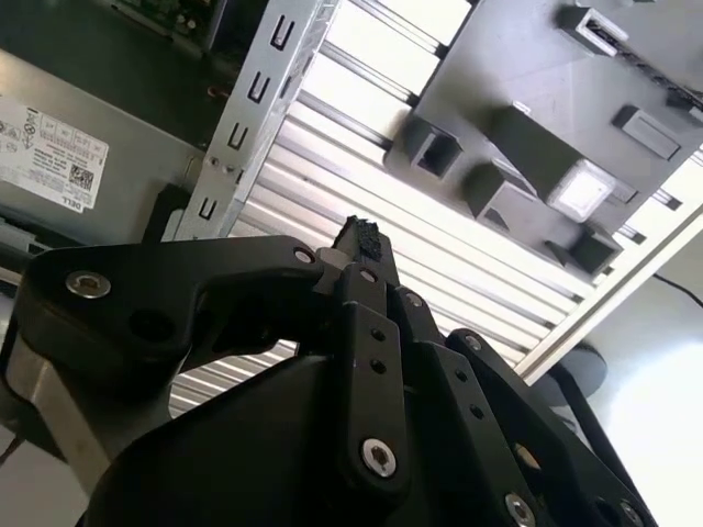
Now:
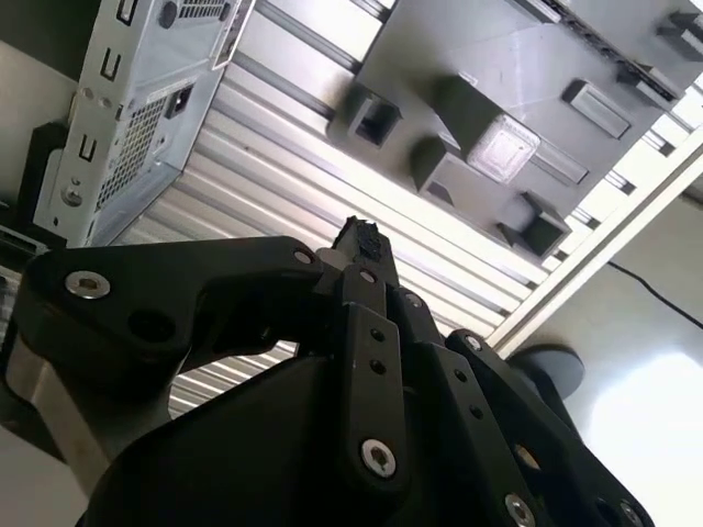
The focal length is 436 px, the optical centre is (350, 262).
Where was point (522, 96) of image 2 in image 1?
[574, 123]
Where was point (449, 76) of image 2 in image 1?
[504, 106]
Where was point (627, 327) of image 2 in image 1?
[650, 324]
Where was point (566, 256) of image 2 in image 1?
[612, 270]
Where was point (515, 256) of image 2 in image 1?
[565, 273]
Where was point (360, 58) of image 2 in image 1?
[418, 92]
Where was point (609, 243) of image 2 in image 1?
[654, 256]
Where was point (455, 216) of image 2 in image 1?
[508, 238]
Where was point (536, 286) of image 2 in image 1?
[582, 299]
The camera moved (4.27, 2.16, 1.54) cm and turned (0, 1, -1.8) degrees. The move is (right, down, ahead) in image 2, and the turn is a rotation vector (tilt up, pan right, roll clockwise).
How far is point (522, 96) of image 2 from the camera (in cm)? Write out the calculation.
Match in image 1: (574, 123)
Lens distortion: small
With the camera's turn undone = (574, 123) rotated by (0, -1, 1.8) degrees = (569, 131)
Shift in x = 569 - 522 = 47 px
Pixels from centre = 569 - 350 = 219 px
Depth = (focal length · move right - pixels from centre · move ahead) / shift = (436 · 4.27 - 219 · 1.54) / 47 = (1861.72 - 337.26) / 47 = 1524.46 / 47 = 32.4 cm
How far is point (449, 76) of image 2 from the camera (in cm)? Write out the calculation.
Match in image 1: (504, 106)
Lens distortion: small
With the camera's turn undone = (504, 106) rotated by (0, -1, 1.8) degrees = (500, 112)
Shift in x = 500 - 449 = 51 px
Pixels from centre = 500 - 350 = 150 px
Depth = (focal length · move right - pixels from centre · move ahead) / shift = (436 · 4.27 - 150 · 1.54) / 51 = (1861.72 - 231) / 51 = 1630.72 / 51 = 32.0 cm
